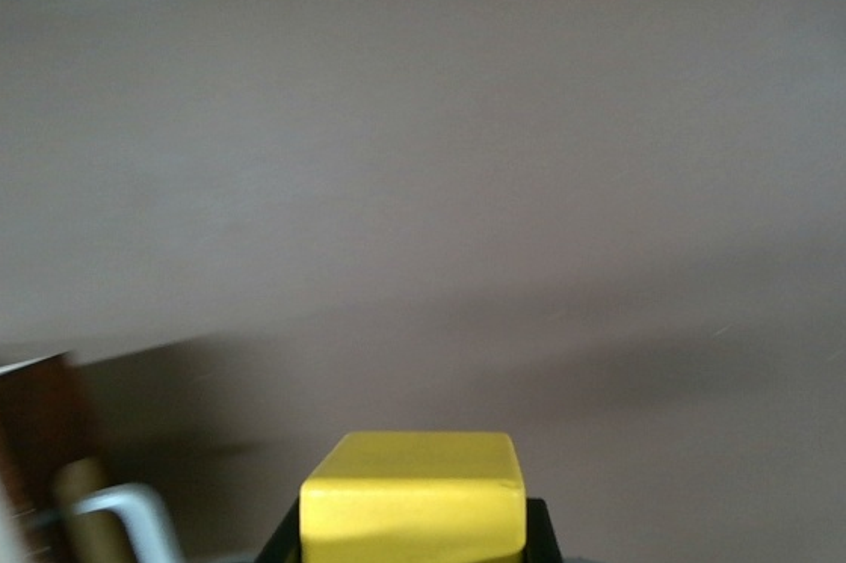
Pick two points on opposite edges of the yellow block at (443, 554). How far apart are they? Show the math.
Actual size ≈ 4.7 cm
Endpoints: (302, 554), (520, 554)
Size in the image = 520 - 302 = 218 px
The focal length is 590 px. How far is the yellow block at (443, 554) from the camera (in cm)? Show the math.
Depth = focal length * actual size / size in the image = 590 * 4.7 / 218 = 12.7 cm
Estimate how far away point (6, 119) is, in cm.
42.1
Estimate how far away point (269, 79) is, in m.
0.42
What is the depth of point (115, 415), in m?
0.46
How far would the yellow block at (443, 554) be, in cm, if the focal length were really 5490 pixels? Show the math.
Depth = focal length * actual size / size in the image = 5490 * 4.7 / 218 = 118.4 cm
